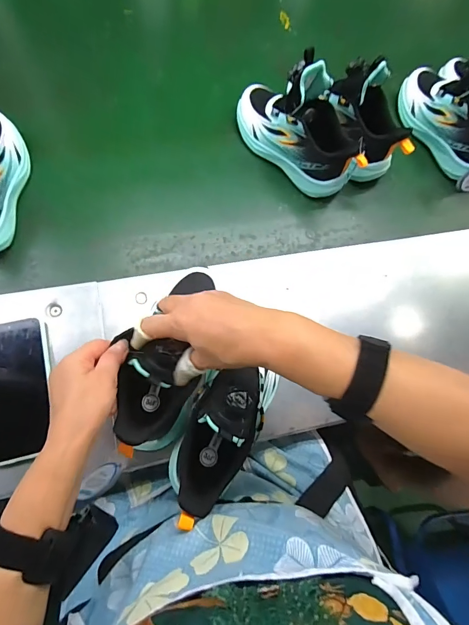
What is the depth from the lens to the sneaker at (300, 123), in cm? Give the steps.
Opposite edges: (254, 84), (327, 197)
Physical size across the line of sight ≈ 19.7 cm
Size in the image = √((327 − 254)² + (197 − 84)²) = 135 px
Focal length ≈ 350 px
Distance from the camera = focal length × physical size / size in the image = 350 × 19.7 / 135 = 51.1 cm
